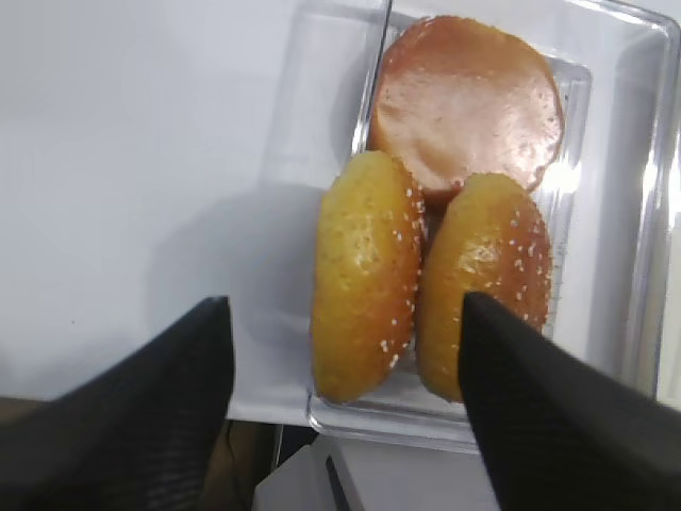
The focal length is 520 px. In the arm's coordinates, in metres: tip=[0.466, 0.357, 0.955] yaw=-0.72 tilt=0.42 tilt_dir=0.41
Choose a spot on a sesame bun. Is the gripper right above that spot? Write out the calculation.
Sesame bun: at (491, 247)
Going straight down, the gripper lands at: (318, 321)
Offset right in the image ≈ 0.062 m
Offset up in the image ≈ 0.022 m
Image right, in the arm's axes = (cos(yaw), sin(yaw)) = (cos(-0.72), sin(-0.72)) = (0.752, -0.659)
Image up, in the arm's axes = (-sin(yaw), cos(yaw)) = (0.659, 0.752)
Move = offset right · image right + offset up · image up = 0.062 · (0.752, -0.659) + 0.022 · (0.659, 0.752) = (0.061, -0.024) m
Goal = tip + move = (0.466, 0.357) + (0.061, -0.024) = (0.527, 0.333) m
Distance to move = √(0.061² + (-0.024)²) = 0.066 m
Lined up (within 0.02 m)? 0.066 ≥ 0.02, so no
